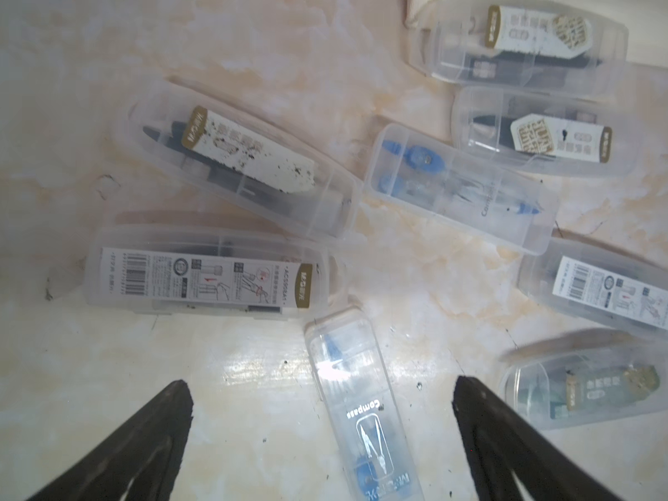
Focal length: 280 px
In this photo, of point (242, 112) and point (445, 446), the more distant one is point (445, 446).
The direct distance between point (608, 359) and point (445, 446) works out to 12 cm.
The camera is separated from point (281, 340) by 18 cm.
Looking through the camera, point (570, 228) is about 21 cm away.
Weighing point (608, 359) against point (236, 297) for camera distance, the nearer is point (236, 297).
